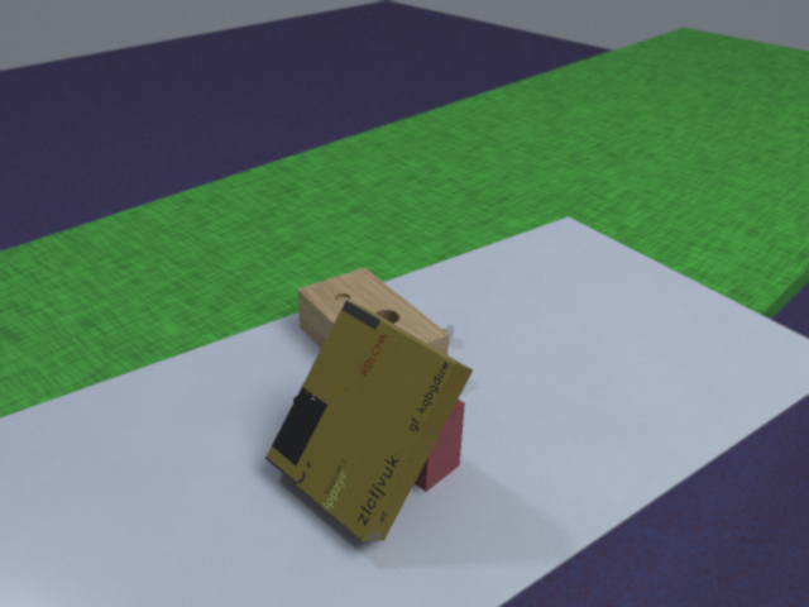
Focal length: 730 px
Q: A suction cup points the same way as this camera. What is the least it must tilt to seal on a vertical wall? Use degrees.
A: 33
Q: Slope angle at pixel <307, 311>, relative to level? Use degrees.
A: 90
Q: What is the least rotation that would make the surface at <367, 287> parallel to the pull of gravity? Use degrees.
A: 90
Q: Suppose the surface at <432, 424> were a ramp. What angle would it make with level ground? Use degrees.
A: 89
